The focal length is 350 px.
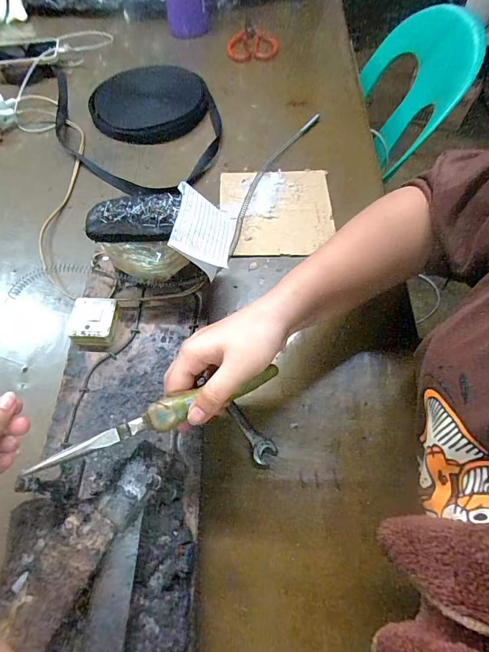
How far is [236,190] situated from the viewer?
1.662 feet

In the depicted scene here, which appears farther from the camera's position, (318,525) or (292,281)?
(318,525)

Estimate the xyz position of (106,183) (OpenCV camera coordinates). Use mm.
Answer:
(-214, -221, 510)

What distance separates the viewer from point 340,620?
0.973 feet

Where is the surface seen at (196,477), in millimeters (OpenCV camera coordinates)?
(-44, 133, 315)

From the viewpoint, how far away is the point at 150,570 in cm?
27.4

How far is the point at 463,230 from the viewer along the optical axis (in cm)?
30.4

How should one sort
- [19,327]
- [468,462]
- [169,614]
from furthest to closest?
[19,327]
[169,614]
[468,462]

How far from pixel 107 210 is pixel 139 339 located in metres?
0.136

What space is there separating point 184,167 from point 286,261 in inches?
9.80

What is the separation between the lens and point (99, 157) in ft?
1.761

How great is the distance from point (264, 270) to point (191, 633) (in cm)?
35.6

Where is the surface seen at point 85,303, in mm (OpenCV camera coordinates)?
(-173, -26, 365)

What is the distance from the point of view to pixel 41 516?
278 mm

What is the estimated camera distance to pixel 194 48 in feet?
2.544

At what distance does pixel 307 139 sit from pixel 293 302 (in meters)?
0.459

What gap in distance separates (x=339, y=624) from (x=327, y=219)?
0.435 metres

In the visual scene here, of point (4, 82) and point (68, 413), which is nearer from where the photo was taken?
point (68, 413)

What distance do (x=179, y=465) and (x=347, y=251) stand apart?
0.244 m

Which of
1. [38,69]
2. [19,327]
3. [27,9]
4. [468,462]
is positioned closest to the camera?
[468,462]

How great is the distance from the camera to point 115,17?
2.341 feet

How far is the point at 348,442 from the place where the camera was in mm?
360

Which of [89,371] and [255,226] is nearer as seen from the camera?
[89,371]
